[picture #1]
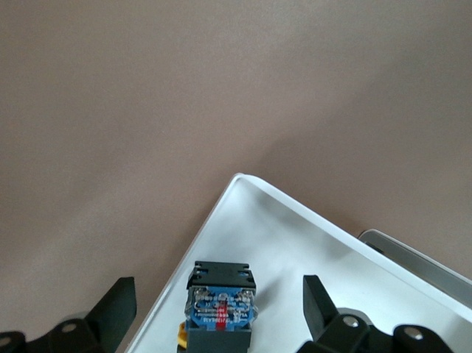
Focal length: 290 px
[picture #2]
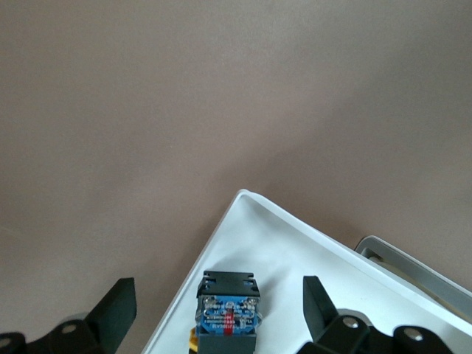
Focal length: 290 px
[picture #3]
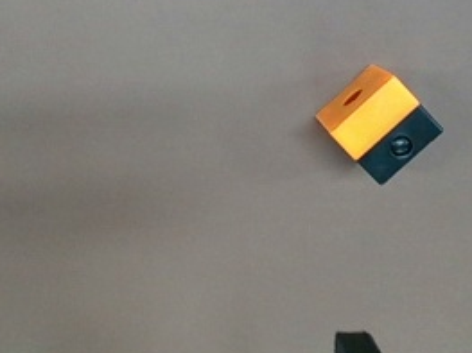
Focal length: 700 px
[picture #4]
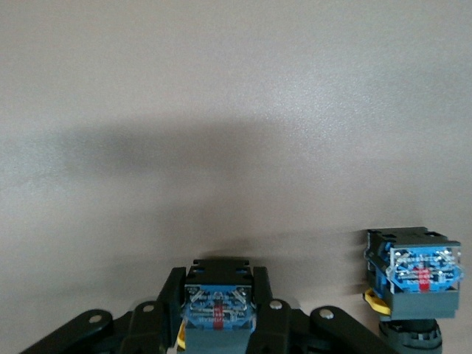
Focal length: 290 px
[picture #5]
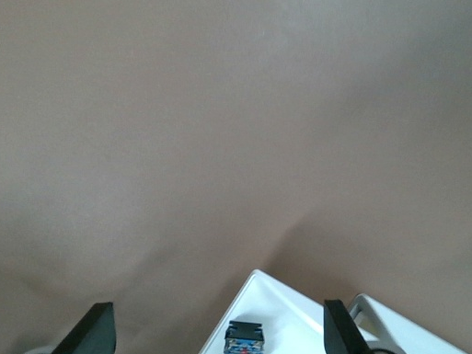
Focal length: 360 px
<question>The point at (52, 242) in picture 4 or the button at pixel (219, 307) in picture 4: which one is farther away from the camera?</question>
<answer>The point at (52, 242) in picture 4 is farther.</answer>
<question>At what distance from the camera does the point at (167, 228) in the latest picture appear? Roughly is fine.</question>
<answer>The point at (167, 228) in the latest picture sits about 41 centimeters away.</answer>
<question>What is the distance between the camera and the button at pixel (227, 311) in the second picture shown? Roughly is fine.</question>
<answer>About 17 centimeters from the camera.</answer>
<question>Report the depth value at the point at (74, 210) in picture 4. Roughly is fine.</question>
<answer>That's 17 centimeters.</answer>
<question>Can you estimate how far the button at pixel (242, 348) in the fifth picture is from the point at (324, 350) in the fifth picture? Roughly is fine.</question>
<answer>My estimate is 19 centimeters.</answer>
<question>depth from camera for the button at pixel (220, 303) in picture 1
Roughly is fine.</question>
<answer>15 centimeters or so.</answer>
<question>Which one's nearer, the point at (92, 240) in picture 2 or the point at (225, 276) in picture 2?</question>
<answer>Looks like the point at (225, 276) in picture 2.</answer>
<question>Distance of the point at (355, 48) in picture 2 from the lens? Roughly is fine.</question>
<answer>I'd estimate 24 centimeters.</answer>
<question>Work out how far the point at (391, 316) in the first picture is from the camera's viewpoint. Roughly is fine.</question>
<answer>I'd say 21 centimeters.</answer>
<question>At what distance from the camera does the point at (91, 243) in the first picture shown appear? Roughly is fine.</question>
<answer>The depth is 24 centimeters.</answer>
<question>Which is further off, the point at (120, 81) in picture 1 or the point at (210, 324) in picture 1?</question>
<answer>The point at (120, 81) in picture 1 is more distant.</answer>
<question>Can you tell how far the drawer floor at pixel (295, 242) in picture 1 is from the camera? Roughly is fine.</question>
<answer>Roughly 24 centimeters from the viewpoint.</answer>
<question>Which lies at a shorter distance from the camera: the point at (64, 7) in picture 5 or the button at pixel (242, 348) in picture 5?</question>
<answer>The button at pixel (242, 348) in picture 5 is closer.</answer>
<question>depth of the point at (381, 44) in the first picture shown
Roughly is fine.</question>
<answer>The camera is 24 centimeters from the point at (381, 44) in the first picture shown.</answer>
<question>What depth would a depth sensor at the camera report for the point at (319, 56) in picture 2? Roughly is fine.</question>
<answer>Estimated at 24 centimeters.</answer>
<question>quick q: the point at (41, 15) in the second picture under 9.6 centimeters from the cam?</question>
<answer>Nope</answer>
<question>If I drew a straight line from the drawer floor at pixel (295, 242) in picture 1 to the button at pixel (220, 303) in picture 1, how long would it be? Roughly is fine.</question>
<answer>10 centimeters</answer>
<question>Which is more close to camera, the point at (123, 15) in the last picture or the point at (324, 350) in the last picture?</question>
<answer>The point at (324, 350) in the last picture.</answer>
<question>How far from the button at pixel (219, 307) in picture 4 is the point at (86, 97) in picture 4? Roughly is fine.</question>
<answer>Around 13 centimeters, point to point.</answer>
